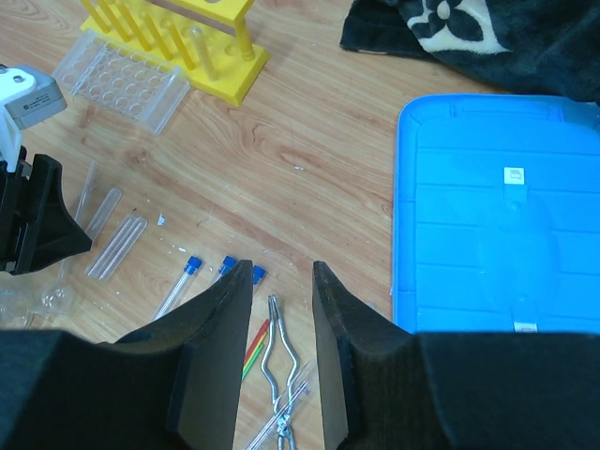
Q: If the wrist camera were remounted upside down, on which side of the gripper would the test tube at pixel 194,262 show up in its photos, left or right?
A: right
Q: If the camera wanted to lean toward the test tube at pixel 194,262, which way would it lean, right or left?
A: left
